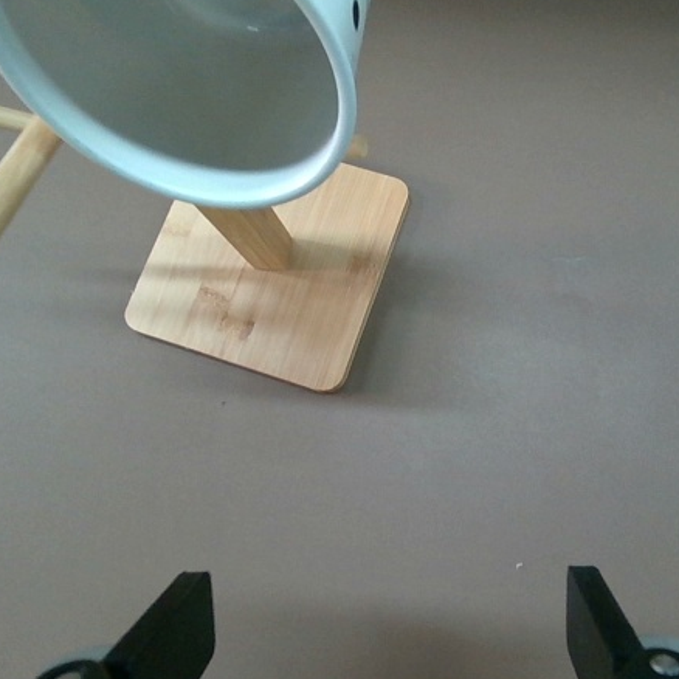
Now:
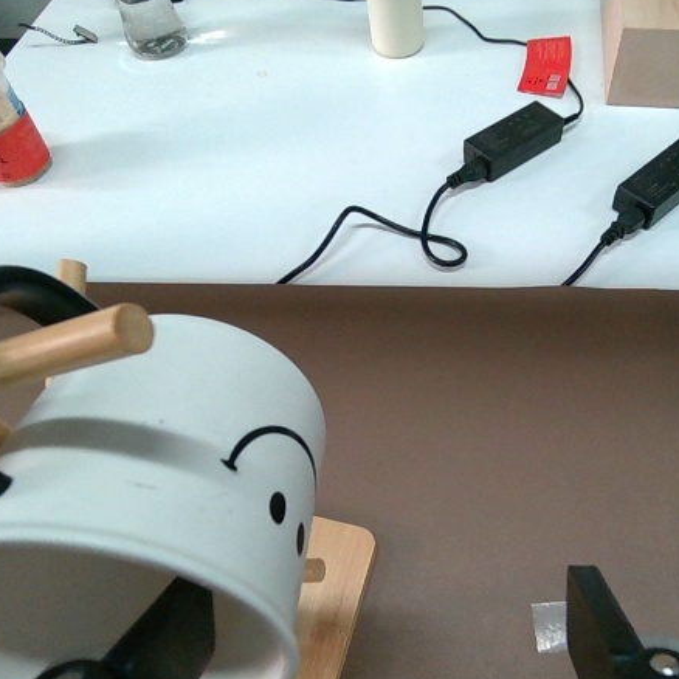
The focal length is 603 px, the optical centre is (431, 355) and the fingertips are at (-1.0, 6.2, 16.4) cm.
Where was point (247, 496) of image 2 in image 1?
out of view
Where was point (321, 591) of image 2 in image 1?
[356, 230]
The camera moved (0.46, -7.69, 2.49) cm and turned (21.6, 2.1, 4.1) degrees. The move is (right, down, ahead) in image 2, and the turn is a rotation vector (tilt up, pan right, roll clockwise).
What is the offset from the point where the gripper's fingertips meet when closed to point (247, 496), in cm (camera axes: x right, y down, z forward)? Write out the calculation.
In image 1: out of view, so can't triangulate
Depth ~ 14.8 cm
Right of the camera = (x - centre x) * depth / focal length = (247 - 431) * 14.8 / 603 = -4.5 cm
Down from the camera = (y - centre y) * depth / focal length = (496 - 355) * 14.8 / 603 = 3.5 cm
From the fingertips = (right, down, depth) - fingertips = (-4.5, 3.5, 14.8) - (-1.0, 6.2, 16.4) = (-3.5, -2.7, -1.6) cm
If I closed now, would that point be between the fingertips? no
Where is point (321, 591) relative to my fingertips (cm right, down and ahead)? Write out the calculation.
In image 1: (356, 230)
Lens distortion: small
Corrected for the turn = (356, 230) rotated by (-21.6, -2.1, -4.1) degrees = (333, 466)
Parallax in y = 466 - 591 = -125 px
Pixels from centre = 466 - 355 = 111 px
Depth = (focal length * move down - pixels from centre * move ahead) / parallax = (603 * (-7.69) - 111 * 2.49) / (-125) = (-4637.07 - 276.39) / (-125) = -4913.46 / (-125) = 39.3 cm
Right of the camera = (x - centre x) * depth / focal length = (321 - 431) * 39.3 / 603 = -7.2 cm
Down from the camera = (y - centre y) * depth / focal length = (591 - 355) * 39.3 / 603 = 15.4 cm
From the fingertips = (right, down, depth) - fingertips = (-7.2, 15.4, 39.3) - (-1.0, 6.2, 16.4) = (-6.2, 9.2, 22.9) cm
If I closed now, would that point be between the fingertips? no
